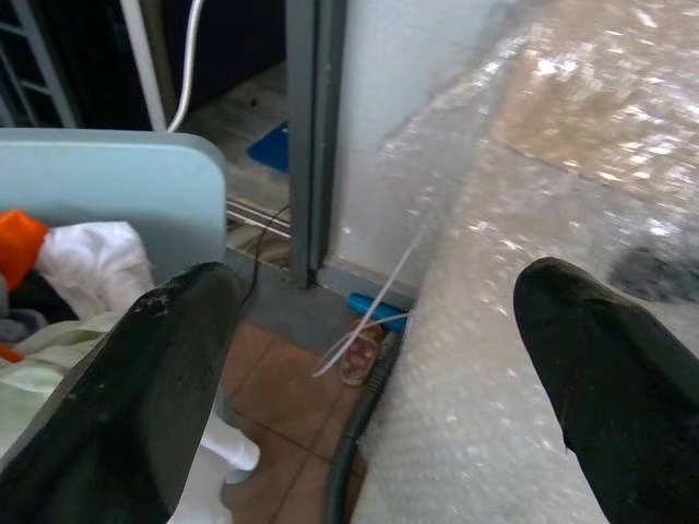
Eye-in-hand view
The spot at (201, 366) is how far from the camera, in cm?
7.9 cm.

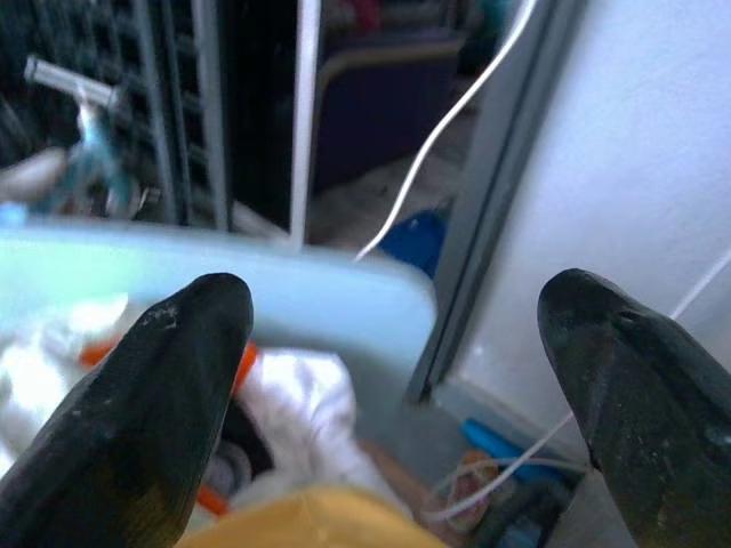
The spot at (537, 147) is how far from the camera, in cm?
76.5 cm.

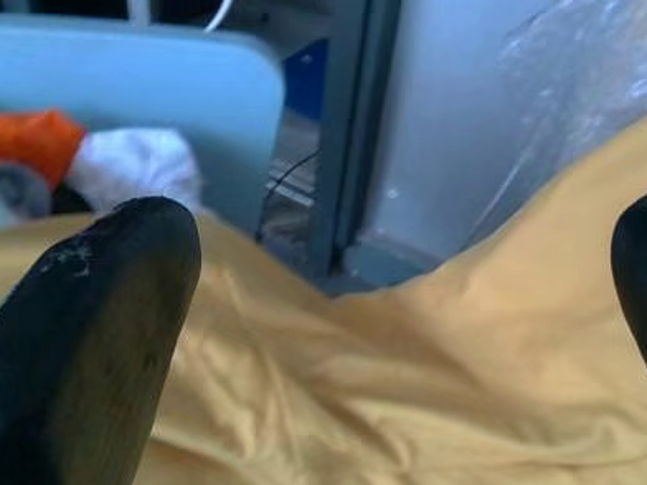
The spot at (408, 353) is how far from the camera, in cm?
32.5 cm.

